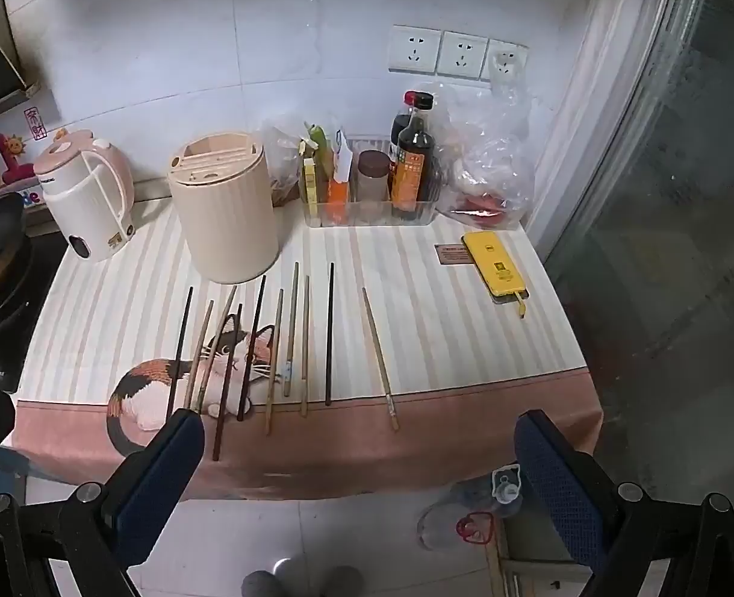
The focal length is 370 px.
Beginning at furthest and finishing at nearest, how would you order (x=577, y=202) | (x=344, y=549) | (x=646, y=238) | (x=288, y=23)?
(x=344, y=549) > (x=577, y=202) > (x=646, y=238) > (x=288, y=23)

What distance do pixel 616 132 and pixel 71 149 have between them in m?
0.942

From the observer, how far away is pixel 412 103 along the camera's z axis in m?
0.575

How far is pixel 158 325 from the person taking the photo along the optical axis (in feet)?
1.712

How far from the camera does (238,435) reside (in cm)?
43.7

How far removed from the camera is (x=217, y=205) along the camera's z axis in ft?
1.471

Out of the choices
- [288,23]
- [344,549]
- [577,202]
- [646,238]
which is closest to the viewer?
[288,23]

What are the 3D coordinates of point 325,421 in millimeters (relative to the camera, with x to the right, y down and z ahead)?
(-53, 158, 462)

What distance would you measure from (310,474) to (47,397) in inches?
17.64

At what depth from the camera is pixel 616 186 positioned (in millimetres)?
567

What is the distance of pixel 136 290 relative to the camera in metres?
0.557

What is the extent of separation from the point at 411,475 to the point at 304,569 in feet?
2.458

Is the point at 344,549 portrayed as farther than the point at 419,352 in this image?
Yes

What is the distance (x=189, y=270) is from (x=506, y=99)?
66.1cm

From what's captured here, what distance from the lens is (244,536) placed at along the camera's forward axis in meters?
0.942

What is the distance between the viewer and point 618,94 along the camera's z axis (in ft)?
1.494

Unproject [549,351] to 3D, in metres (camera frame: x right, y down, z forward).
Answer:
(0.296, 0.085, 0.549)

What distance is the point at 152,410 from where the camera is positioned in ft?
1.444

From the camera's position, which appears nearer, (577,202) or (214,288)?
(214,288)

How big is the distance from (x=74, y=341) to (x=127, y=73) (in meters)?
0.479

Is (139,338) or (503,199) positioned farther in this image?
(503,199)

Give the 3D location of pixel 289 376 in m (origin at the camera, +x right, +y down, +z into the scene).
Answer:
(-0.105, 0.106, 0.494)

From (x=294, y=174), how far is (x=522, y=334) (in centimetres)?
49.4
